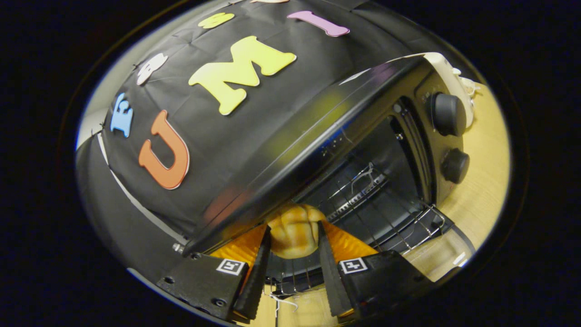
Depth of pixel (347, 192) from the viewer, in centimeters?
It's roughly 21.9 cm from the lens.
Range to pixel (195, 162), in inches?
Roughly 16.7 in.
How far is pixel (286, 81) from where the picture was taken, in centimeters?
That's 40.2 cm.
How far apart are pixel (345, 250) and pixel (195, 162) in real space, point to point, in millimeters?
approx 520 mm
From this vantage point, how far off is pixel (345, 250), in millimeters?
It's roughly 84 mm from the lens.
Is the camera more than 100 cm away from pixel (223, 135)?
no
